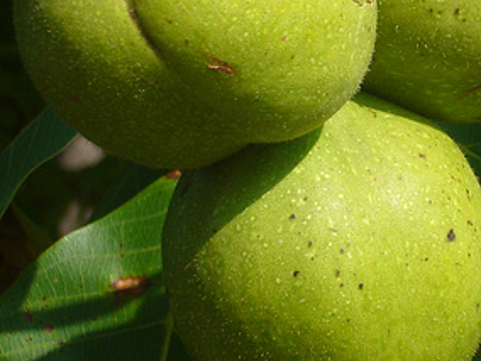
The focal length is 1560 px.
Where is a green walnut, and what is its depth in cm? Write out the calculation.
Pixel: (193, 12)
Endpoints: (14, 12), (373, 12)
Size in the image = 373 - 14 = 359 px
Physical size ~ 4.7 cm
Distance from the camera = focal length * physical size / size in the image = 1560 * 4.7 / 359 = 20.4 cm
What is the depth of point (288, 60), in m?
0.206
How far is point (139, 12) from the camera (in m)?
0.201
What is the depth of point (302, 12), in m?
0.205
